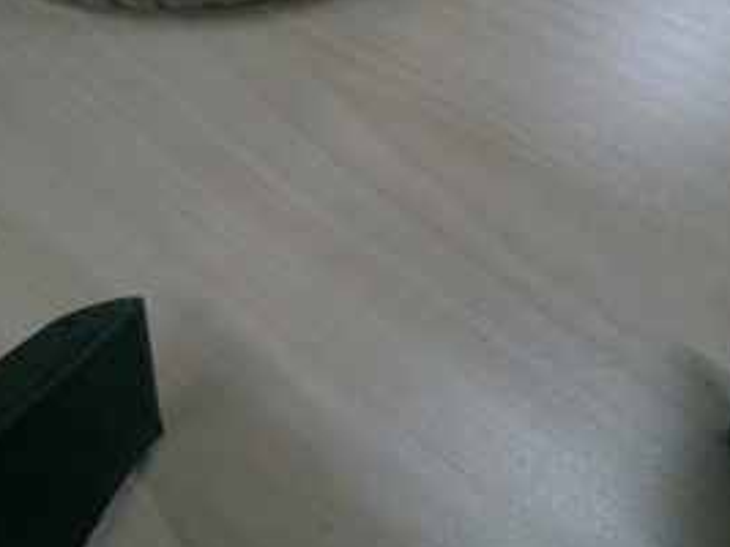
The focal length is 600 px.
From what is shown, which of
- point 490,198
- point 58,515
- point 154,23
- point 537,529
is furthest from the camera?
point 154,23

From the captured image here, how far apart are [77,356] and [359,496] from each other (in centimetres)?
4.8

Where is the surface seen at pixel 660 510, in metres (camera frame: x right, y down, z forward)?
(0.046, 0.037, 0.090)

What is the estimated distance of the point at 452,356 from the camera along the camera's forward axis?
103 mm

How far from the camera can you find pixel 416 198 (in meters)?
0.118

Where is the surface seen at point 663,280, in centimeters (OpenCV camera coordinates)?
(5.5, 0.1, 10.7)

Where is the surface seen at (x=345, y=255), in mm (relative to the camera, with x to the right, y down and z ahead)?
(-3, -3, 113)

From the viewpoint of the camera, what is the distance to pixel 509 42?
0.444 feet

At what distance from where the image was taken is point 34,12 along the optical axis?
0.146m

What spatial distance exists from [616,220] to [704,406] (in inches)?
1.47

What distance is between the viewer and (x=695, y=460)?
0.305 ft

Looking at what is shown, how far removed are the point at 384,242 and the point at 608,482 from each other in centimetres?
5.7

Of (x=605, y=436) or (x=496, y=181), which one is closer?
(x=605, y=436)

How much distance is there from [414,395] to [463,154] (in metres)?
0.051

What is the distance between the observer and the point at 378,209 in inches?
4.61

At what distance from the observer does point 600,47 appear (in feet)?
0.438

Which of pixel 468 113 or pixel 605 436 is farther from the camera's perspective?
pixel 468 113

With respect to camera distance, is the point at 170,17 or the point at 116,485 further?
the point at 170,17

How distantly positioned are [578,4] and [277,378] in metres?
0.112

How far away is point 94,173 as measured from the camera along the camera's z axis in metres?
0.124

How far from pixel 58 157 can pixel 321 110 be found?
0.182 feet

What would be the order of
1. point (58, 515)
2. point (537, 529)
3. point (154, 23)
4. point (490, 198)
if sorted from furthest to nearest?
point (154, 23), point (490, 198), point (537, 529), point (58, 515)

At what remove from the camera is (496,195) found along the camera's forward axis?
0.384 feet
